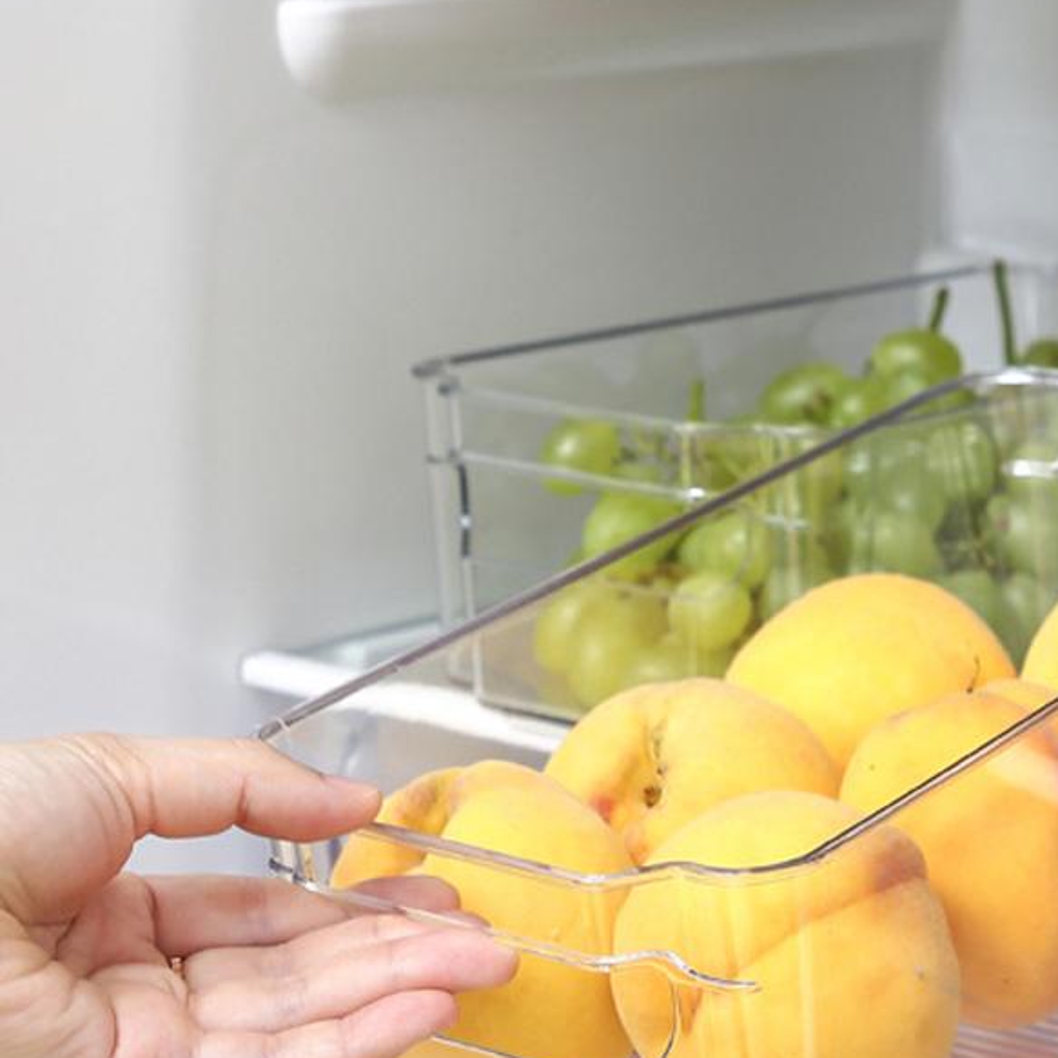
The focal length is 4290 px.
**distance camera the fruit in clear bin near (801, 969)
(A) 716 cm
(B) 85 cm
(C) 351 cm
(D) 172 cm**
B

**Depth reading at the pile of peach?
(A) 86 cm
(B) 132 cm**
A

**Can you tell how far the bunch of green grape near (850, 516) is from the camera?
(A) 401 cm
(B) 110 cm
(C) 210 cm
(D) 764 cm**
B

**distance from camera to the green grape near (592, 617)?
(A) 203 cm
(B) 106 cm**
B

**Give the depth of the transparent food storage box near (890, 498) relative to the camera.
(A) 244 cm
(B) 164 cm
(C) 111 cm**
C

**What's the distance from my viewpoint to point (674, 169)?
(A) 92 cm
(B) 130 cm**
B

